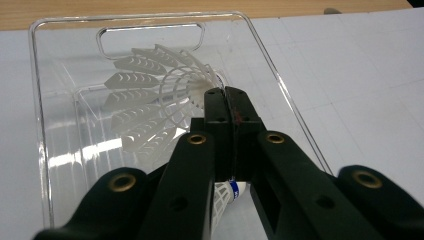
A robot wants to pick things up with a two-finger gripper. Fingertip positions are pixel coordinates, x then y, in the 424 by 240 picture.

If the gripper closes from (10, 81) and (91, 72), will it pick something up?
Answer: Yes

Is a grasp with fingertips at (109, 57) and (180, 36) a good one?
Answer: No

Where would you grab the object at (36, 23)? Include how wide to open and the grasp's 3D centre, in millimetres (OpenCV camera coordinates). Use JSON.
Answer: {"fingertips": [[105, 62], [132, 33]], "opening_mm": 37, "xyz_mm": [-76, -59, 176]}

